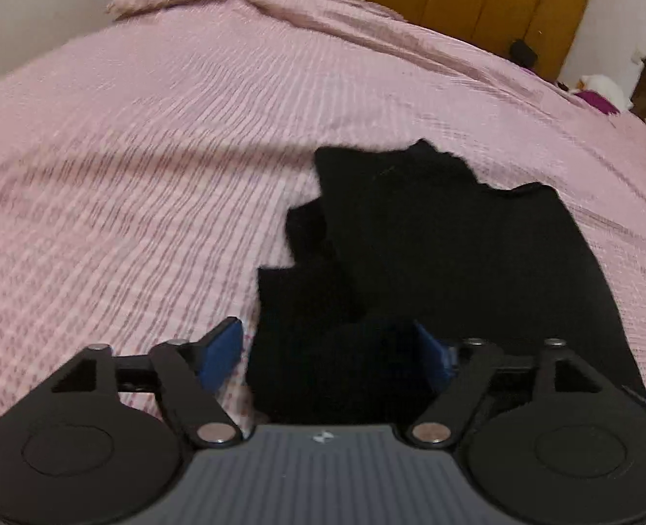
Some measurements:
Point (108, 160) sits 23 cm from the camera.
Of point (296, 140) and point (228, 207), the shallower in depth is point (228, 207).
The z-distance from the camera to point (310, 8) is 68 cm.
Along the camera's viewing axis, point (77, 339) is 14 cm out.
